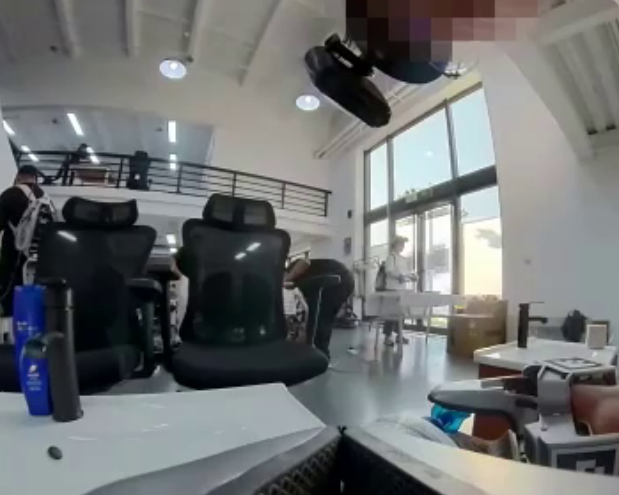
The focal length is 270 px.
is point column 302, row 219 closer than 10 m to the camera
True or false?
true

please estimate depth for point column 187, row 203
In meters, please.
5.66

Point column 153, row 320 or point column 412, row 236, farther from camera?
point column 412, row 236

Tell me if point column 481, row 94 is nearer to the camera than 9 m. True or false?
true

